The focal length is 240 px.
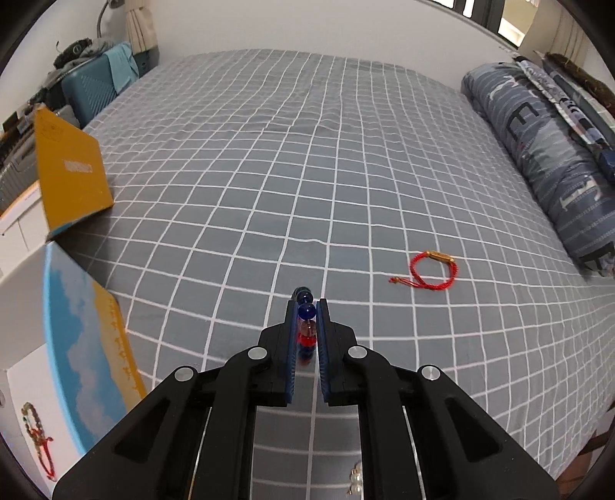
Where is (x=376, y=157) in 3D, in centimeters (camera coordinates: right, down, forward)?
(13.1, -17.5, 39.8)

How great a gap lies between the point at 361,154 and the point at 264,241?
26.1 centimetres

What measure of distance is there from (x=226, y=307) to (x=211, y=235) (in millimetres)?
94

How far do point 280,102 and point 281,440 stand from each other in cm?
64.0

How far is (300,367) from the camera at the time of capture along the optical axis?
188mm

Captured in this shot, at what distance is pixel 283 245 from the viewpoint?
0.263 m

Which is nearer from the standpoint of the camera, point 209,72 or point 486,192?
point 486,192

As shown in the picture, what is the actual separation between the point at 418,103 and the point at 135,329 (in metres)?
0.872

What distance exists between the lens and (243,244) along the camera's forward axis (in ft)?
0.849

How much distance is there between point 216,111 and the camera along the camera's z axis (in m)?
0.467

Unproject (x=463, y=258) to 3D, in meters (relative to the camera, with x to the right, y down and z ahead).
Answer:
(0.218, 0.008, 0.276)

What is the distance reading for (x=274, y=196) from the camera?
1.015 feet

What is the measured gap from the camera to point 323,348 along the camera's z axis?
86 millimetres

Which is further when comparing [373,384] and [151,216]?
[151,216]

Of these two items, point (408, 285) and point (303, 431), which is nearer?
point (303, 431)

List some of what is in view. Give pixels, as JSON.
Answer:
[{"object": "red cord bracelet", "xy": [431, 269]}]

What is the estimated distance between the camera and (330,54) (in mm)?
700

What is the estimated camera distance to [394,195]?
338mm
